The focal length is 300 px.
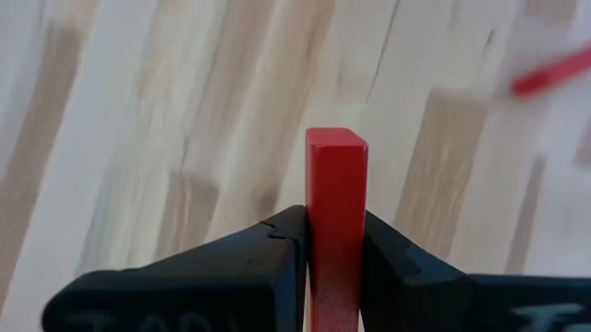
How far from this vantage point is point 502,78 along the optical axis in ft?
0.751

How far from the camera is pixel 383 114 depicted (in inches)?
8.96

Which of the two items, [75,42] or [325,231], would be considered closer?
[325,231]

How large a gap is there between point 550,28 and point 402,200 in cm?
17.8

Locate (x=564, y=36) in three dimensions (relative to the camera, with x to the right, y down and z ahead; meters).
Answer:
(0.207, -0.103, 0.230)

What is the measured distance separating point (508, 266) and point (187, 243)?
0.243 meters

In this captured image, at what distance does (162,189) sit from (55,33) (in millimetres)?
146

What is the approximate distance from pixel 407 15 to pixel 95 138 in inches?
10.13

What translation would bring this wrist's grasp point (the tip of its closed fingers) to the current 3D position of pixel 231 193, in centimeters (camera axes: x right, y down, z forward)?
(-6.1, -0.1, 11.6)

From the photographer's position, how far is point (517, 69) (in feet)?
0.752

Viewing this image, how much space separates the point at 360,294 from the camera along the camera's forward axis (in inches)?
3.22

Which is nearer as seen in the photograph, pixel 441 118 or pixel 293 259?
pixel 293 259

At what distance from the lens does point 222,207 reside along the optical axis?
22.5 cm

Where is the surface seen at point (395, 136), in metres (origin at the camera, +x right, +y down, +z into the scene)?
(0.074, -0.025, 0.227)

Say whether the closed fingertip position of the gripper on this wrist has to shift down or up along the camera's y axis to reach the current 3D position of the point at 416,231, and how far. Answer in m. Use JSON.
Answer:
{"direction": "down", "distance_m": 0.028}

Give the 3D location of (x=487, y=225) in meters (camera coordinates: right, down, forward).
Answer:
(0.144, 0.043, 0.226)

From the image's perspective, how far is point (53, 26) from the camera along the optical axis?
0.227 meters

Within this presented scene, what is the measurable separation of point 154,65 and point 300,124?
0.121 m

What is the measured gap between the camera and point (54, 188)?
8.82 inches

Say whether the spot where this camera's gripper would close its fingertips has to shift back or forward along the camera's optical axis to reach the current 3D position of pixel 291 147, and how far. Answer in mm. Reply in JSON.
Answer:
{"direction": "forward", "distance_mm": 117}

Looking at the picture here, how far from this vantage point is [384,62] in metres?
0.229

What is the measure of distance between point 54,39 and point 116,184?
0.123 m

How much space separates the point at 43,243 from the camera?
0.223 meters

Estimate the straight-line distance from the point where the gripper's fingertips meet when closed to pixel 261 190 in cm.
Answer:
12.2
